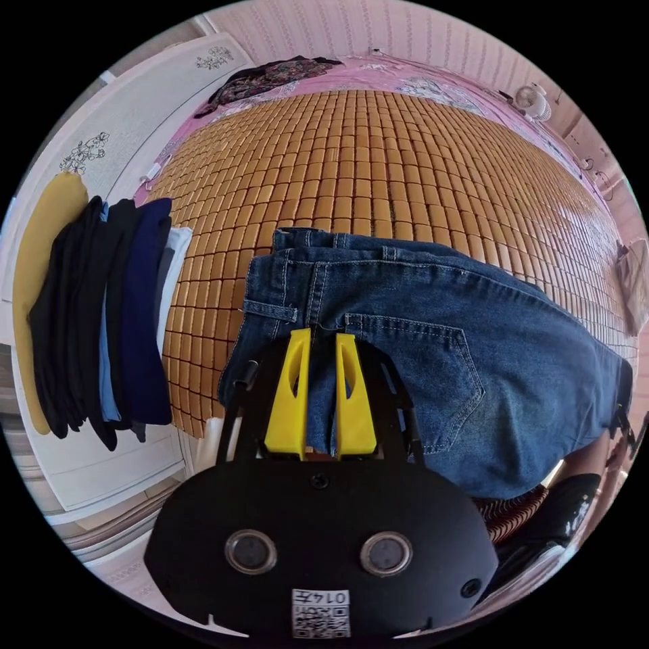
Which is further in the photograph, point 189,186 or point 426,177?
point 189,186

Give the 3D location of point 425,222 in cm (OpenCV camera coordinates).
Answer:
(11.3, -12.2, 17.9)

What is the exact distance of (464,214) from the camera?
6.81 inches

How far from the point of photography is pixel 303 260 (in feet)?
0.551

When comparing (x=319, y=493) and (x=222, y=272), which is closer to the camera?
(x=319, y=493)

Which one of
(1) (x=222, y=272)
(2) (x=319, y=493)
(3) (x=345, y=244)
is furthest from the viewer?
(1) (x=222, y=272)

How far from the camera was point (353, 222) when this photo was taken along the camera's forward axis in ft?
0.628

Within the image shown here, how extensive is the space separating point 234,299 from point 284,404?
0.571 ft

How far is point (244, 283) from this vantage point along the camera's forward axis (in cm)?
20.7

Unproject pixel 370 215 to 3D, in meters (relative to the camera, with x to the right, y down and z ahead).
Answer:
(0.050, -0.130, 0.190)

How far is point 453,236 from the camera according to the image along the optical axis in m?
0.172

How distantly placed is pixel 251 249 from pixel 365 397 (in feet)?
0.694

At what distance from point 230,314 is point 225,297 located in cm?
2.3

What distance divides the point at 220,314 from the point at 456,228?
0.990ft

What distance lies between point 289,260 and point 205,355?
158 mm

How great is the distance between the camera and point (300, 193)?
20.9 centimetres

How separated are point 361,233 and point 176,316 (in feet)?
0.887

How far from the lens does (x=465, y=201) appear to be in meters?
0.175

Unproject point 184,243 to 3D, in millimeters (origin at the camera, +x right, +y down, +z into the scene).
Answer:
(-208, -128, 216)

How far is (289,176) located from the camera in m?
0.215

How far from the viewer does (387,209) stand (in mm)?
188

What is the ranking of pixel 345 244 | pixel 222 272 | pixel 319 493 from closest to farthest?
pixel 319 493 → pixel 345 244 → pixel 222 272

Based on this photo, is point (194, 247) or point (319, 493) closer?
point (319, 493)
